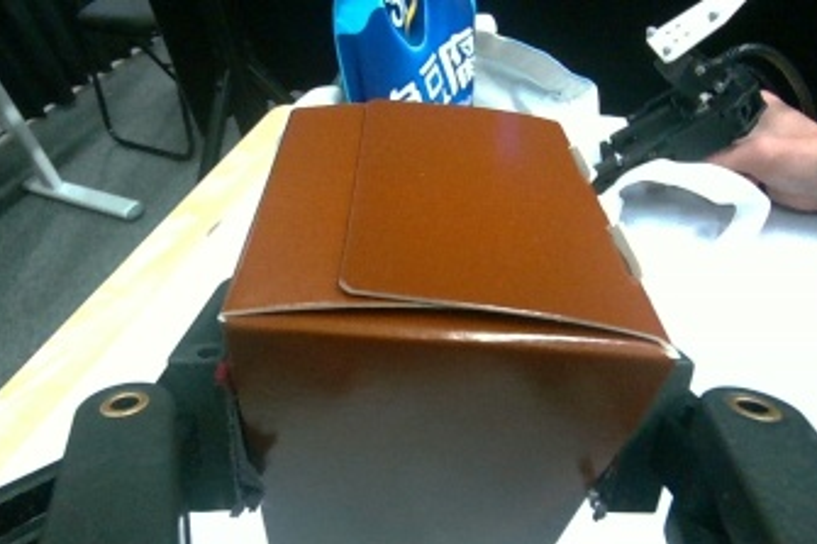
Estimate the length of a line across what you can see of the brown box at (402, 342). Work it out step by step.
Real span ≈ 5.3 cm
Edges: (228, 346), (664, 338)
Apparent span = √((664 − 228)² + (346 − 338)²) = 436 px
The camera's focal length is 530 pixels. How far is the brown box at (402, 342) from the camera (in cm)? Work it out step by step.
Distance from the camera = focal length × real span / apparent span = 530 × 5.3 / 436 = 6.4 cm
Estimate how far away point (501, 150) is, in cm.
9.6
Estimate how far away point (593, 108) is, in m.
0.45
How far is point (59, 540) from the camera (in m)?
0.05
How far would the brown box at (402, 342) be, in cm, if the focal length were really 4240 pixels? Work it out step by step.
Distance from the camera = focal length × real span / apparent span = 4240 × 5.3 / 436 = 51.5 cm
